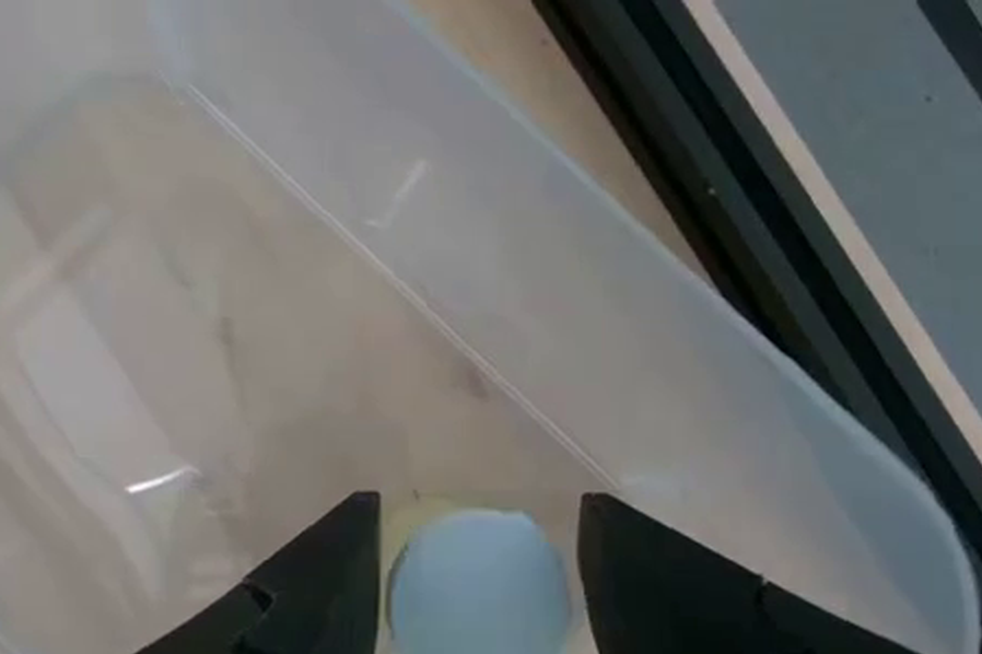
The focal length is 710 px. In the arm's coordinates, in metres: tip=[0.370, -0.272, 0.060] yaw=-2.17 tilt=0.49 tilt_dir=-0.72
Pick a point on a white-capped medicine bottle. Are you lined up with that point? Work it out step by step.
White-capped medicine bottle: at (477, 606)
Where the gripper would land: (493, 519)
Error right in the image: about -0.004 m
Error up in the image: about -0.010 m
Image right, in the arm's axes = (cos(yaw), sin(yaw)) = (cos(-2.17), sin(-2.17)) = (-0.564, -0.826)
Image up, in the arm's axes = (-sin(yaw), cos(yaw)) = (0.826, -0.564)
Move = error right * image right + error up * image up = -0.004 * (-0.564, -0.826) + (-0.010) * (0.826, -0.564) = (-0.006, 0.009) m
Goal = tip + move = (0.370, -0.272) + (-0.006, 0.009) = (0.364, -0.263) m
Distance to move = sqrt((-0.006)^2 + 0.009^2) = 0.011 m
Lined up (within 0.02 m)? 0.011 < 0.02, so yes
